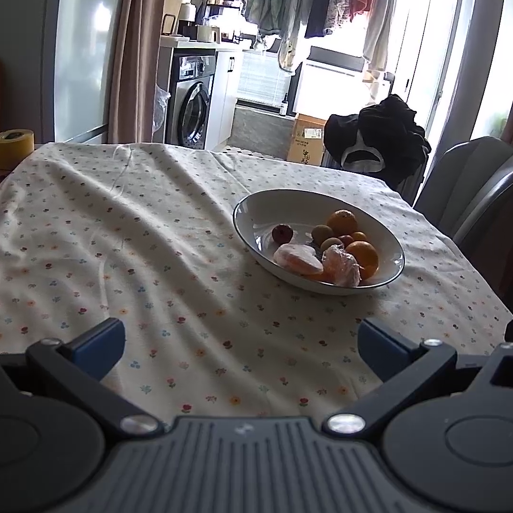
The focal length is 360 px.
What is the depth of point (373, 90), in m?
2.066
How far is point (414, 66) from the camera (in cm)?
196.0
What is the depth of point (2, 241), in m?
0.324
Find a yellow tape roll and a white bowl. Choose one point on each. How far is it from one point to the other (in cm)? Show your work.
Yellow tape roll: pixel (13, 145), depth ≈ 48.7 cm
White bowl: pixel (259, 212), depth ≈ 44.6 cm
Gap in the image plane ≈ 42.0 cm
Depth gap = 48.7 - 44.6 = 4.1 cm
Straight-line distance = sqrt(gap in the image plane^2 + depth gap^2) = sqrt(42.0^2 + 4.1^2) = 42.2 cm
